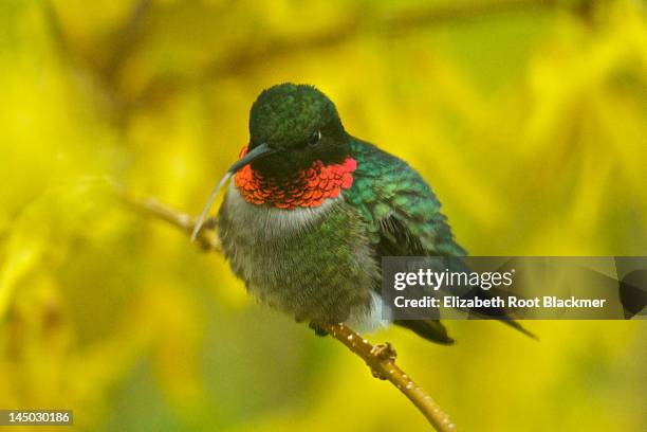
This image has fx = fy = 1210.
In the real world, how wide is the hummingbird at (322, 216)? About 33 mm.
